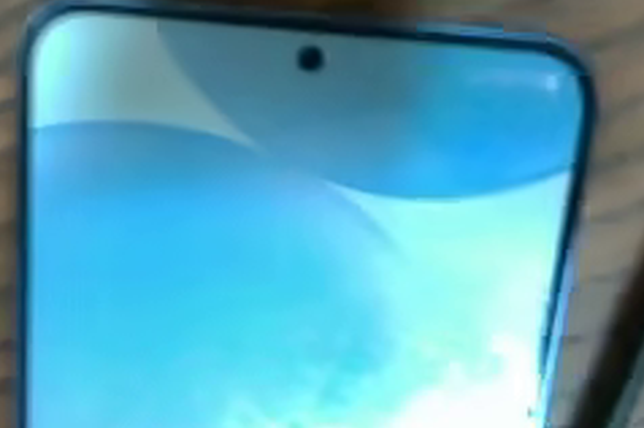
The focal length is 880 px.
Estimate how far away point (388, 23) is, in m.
0.119
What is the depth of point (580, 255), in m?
0.128
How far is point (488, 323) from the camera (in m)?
0.126
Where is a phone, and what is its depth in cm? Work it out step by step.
Position in the image: (301, 172)
Endpoints: (23, 305), (561, 313)
Size in the image = sqrt((561 - 23)**2 + (313 - 305)**2) = 538 px
Physical size ~ 7.7 cm
Depth = focal length * physical size / size in the image = 880 * 7.7 / 538 = 12.6 cm
